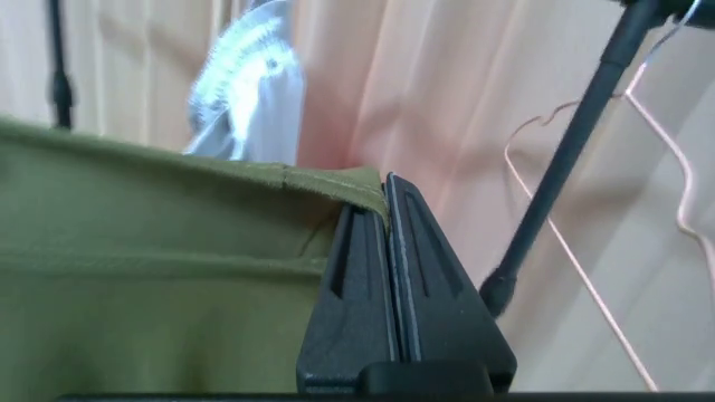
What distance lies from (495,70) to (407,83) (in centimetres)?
13.0

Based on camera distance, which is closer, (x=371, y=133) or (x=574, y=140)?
(x=574, y=140)

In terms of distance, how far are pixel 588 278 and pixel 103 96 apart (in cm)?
101.4

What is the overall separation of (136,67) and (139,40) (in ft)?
0.187

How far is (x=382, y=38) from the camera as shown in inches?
21.81

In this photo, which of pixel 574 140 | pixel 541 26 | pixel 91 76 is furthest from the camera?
pixel 91 76

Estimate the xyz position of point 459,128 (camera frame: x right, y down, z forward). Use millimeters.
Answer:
(163, -113, 558)

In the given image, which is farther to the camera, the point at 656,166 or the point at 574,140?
the point at 656,166

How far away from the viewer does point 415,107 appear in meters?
0.574

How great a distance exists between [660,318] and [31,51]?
1.314m

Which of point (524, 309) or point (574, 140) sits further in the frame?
point (524, 309)

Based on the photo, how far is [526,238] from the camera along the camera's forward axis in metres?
0.356

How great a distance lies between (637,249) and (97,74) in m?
1.057

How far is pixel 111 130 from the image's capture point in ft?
2.655

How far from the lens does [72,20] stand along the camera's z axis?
2.354ft

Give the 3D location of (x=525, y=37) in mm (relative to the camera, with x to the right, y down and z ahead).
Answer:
(233, -225, 486)

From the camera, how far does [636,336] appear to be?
57.1 cm

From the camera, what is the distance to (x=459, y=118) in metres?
0.552

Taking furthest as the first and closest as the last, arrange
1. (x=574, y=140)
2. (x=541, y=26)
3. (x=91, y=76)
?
(x=91, y=76) > (x=541, y=26) > (x=574, y=140)

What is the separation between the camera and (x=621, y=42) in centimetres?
28.5

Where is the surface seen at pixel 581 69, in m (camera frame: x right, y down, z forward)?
(0.304, -0.177, 0.476)

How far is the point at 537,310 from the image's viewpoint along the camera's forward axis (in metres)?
0.609

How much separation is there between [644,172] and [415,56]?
36.7 cm
